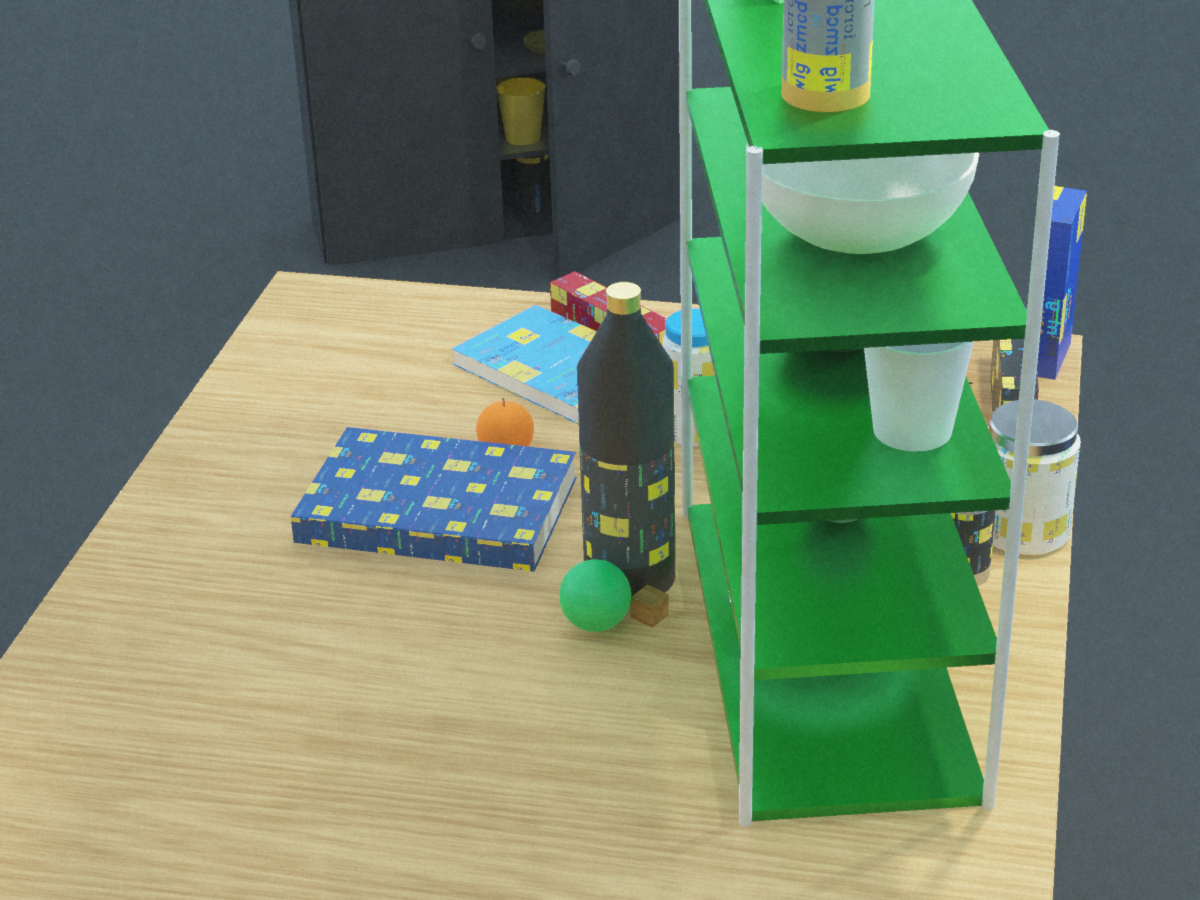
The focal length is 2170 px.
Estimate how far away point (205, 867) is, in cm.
175.9
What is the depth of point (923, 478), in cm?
165.7
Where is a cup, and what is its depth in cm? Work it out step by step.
Location: (916, 392)
Opposite edges: (870, 400), (960, 395)
Apparent span = sqrt((960 - 870)**2 + (400 - 395)**2) = 90 px
True span ~ 6.9 cm
Depth = focal length * true span / apparent span = 2170 * 6.9 / 90 = 166.4 cm
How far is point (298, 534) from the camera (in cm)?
213.8
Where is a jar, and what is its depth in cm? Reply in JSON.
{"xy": [1042, 475], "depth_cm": 203.8}
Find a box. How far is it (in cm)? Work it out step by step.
Location: (1060, 279)
Opposite edges: (1050, 378), (1070, 189)
Apparent span = sqrt((1070 - 1050)**2 + (378 - 189)**2) = 190 px
True span ~ 20.6 cm
Depth = focal length * true span / apparent span = 2170 * 20.6 / 190 = 235.3 cm
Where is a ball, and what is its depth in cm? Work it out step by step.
Location: (595, 595)
Opposite edges: (559, 596), (630, 596)
Apparent span = 630 - 559 = 71 px
True span ~ 6.5 cm
Depth = focal length * true span / apparent span = 2170 * 6.5 / 71 = 198.7 cm
